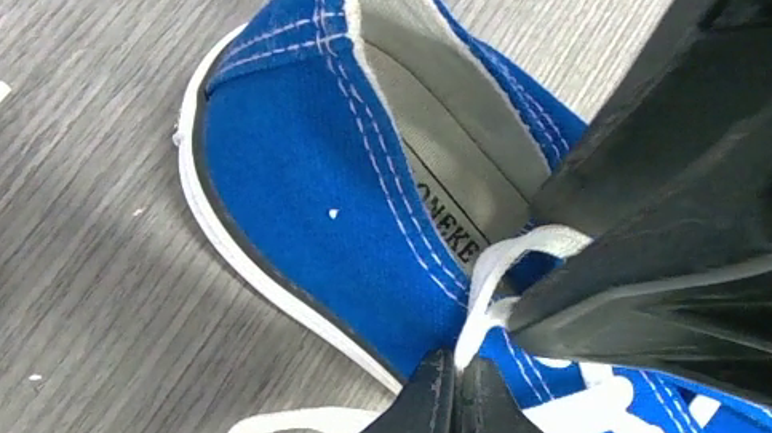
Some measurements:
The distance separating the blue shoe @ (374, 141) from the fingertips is 2.1 inches.
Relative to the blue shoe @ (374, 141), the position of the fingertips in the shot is lower.
